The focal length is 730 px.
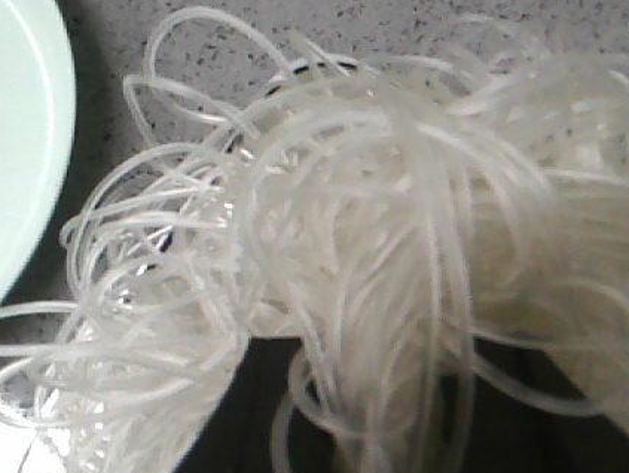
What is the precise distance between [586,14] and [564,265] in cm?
15.8

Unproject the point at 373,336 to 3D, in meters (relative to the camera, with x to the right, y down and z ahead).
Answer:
(0.008, 0.014, 0.103)

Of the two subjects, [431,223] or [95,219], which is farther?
[95,219]

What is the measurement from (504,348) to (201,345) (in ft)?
0.220

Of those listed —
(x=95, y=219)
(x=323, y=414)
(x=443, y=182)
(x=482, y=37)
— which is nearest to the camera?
(x=323, y=414)

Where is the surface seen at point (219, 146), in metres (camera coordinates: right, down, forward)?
(-0.029, -0.027, 0.224)

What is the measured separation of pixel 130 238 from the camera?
0.678 feet

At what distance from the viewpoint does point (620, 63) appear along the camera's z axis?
9.08 inches

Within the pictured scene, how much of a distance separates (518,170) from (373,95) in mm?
30

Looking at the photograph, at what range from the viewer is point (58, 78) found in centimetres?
21.1

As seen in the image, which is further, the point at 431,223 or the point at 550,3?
the point at 550,3

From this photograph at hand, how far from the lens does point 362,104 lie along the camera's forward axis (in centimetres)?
12.8

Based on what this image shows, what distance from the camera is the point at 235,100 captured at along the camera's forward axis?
229 millimetres

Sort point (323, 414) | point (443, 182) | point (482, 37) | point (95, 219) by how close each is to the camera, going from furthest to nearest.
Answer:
point (482, 37) → point (95, 219) → point (443, 182) → point (323, 414)

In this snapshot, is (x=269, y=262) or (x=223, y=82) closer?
(x=269, y=262)

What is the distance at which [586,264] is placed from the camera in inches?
4.62

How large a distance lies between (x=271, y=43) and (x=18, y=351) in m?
0.116

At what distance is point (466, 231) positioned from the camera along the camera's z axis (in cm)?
11.2

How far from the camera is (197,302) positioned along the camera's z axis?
15.1 cm

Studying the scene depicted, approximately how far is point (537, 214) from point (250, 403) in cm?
5.5

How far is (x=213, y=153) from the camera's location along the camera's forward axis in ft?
0.668

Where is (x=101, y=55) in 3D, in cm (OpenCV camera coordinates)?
(-6.6, -5.7, 23.3)

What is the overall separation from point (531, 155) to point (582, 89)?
0.017 m
